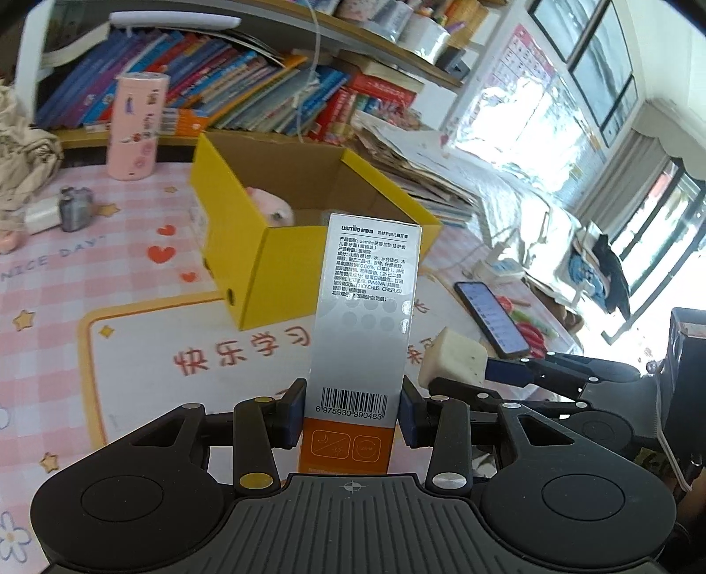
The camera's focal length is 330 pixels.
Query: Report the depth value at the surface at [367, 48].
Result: roughly 59.9 cm
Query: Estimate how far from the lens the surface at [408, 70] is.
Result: roughly 66.9 cm
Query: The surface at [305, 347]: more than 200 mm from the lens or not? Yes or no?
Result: yes
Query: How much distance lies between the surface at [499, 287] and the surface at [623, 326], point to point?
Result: roughly 347.9 cm
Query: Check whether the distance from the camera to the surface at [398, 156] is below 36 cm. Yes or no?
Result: no
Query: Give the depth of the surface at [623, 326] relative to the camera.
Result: roughly 277.5 cm
